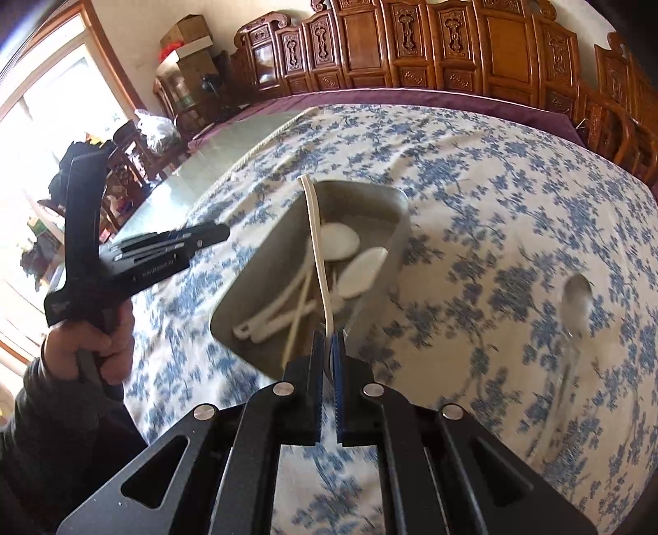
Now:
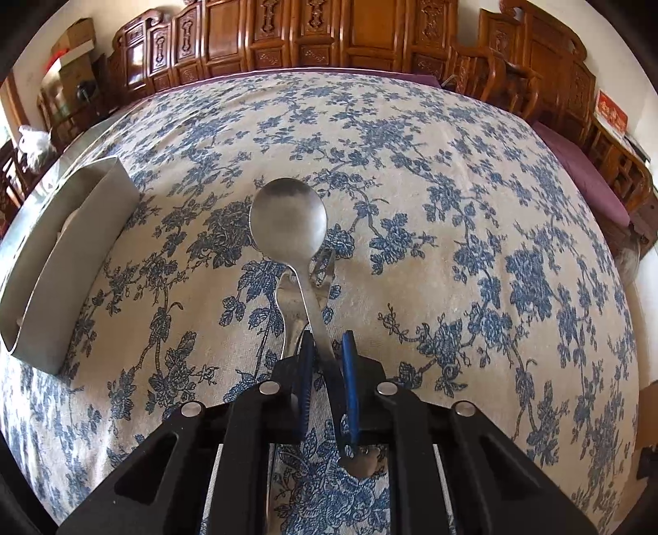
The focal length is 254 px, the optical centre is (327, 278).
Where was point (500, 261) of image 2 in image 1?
[638, 333]
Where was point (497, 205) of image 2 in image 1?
[639, 290]
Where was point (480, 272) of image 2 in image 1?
[629, 340]
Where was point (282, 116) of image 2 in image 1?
[505, 176]
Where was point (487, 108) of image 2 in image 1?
[625, 177]
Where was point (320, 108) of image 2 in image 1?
[530, 174]
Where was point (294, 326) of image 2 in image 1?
[561, 367]
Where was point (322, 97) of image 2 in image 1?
[523, 158]
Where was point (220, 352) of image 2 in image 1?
[524, 382]
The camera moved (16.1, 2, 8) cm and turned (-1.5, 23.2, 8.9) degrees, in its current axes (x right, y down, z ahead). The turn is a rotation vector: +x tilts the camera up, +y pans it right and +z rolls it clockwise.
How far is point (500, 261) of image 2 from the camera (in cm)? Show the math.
Same point in image 1: (638, 333)
Lens distortion: too large to triangulate
Depth by eye ≈ 15.6 cm
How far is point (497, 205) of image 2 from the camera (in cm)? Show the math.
Same point in image 1: (639, 290)
Lens distortion: too large to triangulate
Depth by eye ≈ 18.7 cm
